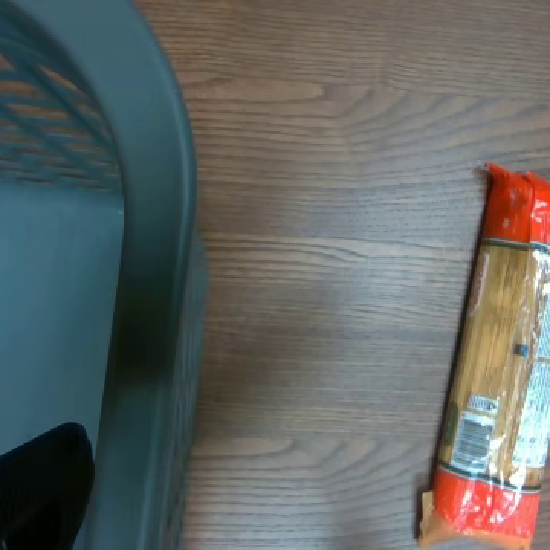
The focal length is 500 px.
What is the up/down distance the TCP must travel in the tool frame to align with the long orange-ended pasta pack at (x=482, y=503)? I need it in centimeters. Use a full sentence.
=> To bring the jaws onto the long orange-ended pasta pack at (x=482, y=503) vertically in the wrist view, the gripper should travel 24.8 cm down.
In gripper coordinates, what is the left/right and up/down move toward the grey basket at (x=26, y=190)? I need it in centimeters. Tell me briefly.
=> Go 23.3 cm to the left and 2.9 cm down.
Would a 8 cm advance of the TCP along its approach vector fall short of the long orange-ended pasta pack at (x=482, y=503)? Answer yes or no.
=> yes
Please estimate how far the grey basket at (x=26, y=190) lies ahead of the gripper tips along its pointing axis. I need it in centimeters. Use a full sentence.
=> Moving straight along its axis, the tool tip reaches the level of the grey basket at (x=26, y=190) after 27.9 cm.
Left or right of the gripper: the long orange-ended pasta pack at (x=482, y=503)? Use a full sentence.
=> Horizontally, the long orange-ended pasta pack at (x=482, y=503) is offset from the gripper to the right.
